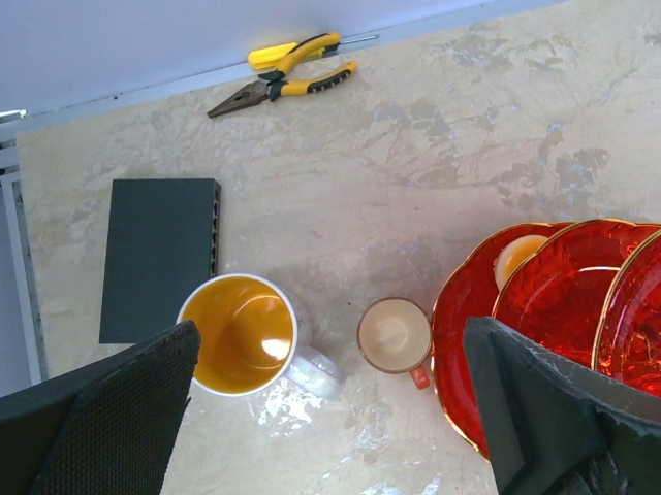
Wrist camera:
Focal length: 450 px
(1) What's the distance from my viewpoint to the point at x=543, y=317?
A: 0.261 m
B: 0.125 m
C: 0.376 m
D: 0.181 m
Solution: A
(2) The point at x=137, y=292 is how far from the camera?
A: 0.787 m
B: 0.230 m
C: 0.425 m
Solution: C
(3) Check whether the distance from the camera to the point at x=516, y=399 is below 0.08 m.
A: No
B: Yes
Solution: A
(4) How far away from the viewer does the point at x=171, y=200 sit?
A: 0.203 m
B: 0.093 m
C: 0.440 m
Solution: C
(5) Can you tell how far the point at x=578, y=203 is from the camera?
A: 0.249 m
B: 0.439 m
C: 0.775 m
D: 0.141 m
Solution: B
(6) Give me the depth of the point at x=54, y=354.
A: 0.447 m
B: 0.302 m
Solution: A
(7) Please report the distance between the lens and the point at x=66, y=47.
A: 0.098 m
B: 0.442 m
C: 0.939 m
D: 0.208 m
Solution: B
